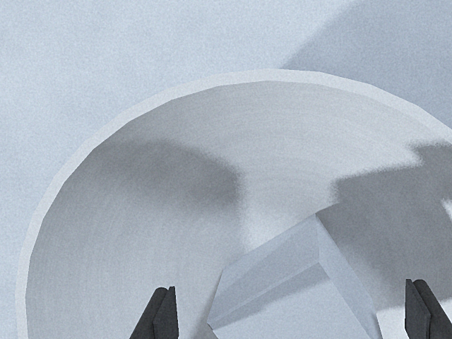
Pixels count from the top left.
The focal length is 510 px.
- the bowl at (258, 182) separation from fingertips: 4 centimeters
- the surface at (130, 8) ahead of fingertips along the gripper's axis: 3 centimeters
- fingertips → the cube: 1 centimeter
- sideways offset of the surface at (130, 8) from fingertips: 5 centimeters left
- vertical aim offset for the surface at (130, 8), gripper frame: 9 centimeters up
